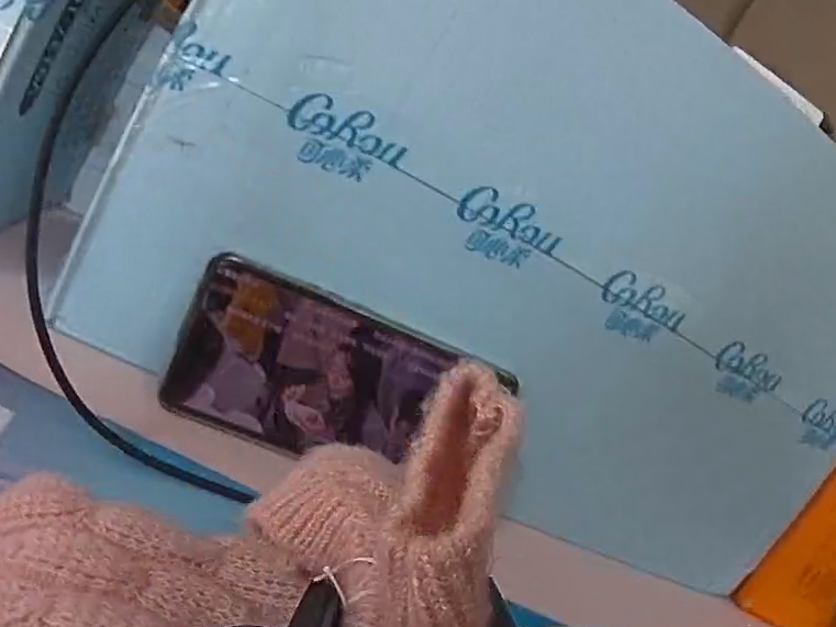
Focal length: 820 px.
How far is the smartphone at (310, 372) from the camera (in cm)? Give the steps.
Actual size: about 7.4 cm
Edges: (279, 449), (341, 300)
Apparent size = sqrt((341 - 279)^2 + (449 - 300)^2) = 161 px
Distance = focal length * actual size / apparent size = 820 * 7.4 / 161 = 37.7 cm
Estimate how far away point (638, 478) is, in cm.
45.6
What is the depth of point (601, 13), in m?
0.33
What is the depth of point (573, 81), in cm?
34.6
